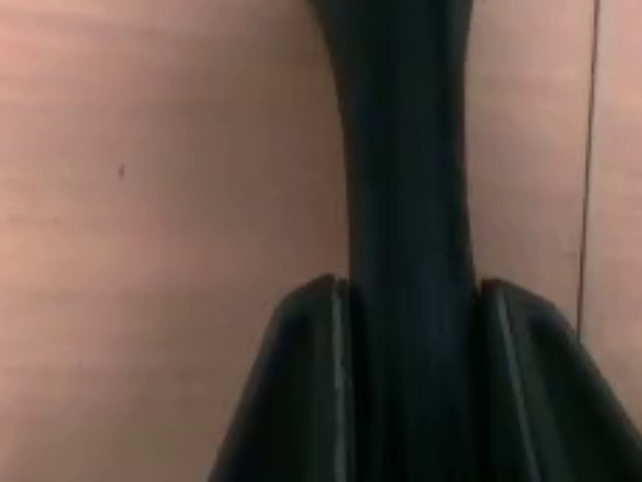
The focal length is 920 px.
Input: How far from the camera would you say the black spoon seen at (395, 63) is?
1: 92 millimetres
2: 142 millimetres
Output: 2
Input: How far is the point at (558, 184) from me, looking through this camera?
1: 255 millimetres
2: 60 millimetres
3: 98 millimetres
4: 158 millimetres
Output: 4
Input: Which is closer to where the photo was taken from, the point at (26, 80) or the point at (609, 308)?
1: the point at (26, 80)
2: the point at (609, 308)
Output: 2
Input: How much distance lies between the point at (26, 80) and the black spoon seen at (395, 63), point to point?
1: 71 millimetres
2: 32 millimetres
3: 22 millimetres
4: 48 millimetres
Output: 1
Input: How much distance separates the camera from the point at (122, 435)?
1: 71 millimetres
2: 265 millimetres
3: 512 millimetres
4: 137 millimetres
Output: 4
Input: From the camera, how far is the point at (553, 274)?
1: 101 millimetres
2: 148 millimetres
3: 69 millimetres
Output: 2
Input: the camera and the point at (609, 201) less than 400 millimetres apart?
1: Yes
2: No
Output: 1
